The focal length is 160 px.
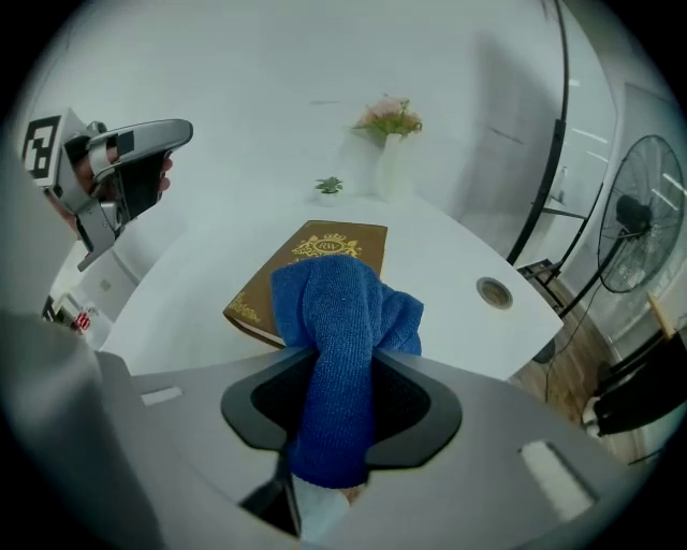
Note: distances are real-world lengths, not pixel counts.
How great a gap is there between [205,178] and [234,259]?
0.392 metres

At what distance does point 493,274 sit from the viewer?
0.765ft

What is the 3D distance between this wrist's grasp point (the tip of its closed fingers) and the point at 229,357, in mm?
144

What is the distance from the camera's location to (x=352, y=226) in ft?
0.913

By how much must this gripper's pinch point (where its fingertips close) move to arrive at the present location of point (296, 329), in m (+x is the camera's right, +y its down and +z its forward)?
(-0.028, -0.011, 0.007)

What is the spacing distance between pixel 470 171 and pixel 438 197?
0.200 meters

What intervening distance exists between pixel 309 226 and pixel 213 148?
0.471m

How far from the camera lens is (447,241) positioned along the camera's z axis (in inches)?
12.50

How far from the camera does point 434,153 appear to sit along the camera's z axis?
47.7 centimetres

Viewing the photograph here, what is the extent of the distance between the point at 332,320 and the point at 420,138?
26.05 inches

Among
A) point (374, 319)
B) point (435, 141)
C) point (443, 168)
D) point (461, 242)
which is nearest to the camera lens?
point (374, 319)

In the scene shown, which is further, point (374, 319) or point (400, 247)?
point (400, 247)

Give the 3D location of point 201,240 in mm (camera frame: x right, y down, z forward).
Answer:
(-437, -99, 399)

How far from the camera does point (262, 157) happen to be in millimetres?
417

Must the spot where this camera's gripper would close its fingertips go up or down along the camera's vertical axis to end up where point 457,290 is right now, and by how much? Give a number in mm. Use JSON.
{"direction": "up", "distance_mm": 25}

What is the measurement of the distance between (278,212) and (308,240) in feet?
0.991

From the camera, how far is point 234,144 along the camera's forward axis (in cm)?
36.9

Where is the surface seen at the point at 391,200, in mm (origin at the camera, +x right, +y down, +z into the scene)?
(154, -232, 486)

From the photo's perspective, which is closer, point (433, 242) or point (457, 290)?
point (457, 290)

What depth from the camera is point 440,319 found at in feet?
0.598

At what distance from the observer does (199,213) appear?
47.3 centimetres

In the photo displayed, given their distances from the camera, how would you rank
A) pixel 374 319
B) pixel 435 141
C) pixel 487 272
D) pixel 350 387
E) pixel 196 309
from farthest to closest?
1. pixel 435 141
2. pixel 487 272
3. pixel 196 309
4. pixel 374 319
5. pixel 350 387

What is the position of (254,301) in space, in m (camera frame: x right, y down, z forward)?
(-0.098, 0.032, 0.166)

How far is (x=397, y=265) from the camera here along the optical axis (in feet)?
0.860

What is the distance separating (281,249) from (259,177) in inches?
15.68

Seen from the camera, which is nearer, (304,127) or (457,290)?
(457,290)

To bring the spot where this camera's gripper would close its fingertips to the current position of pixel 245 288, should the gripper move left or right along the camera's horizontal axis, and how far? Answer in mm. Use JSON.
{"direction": "left", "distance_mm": 113}
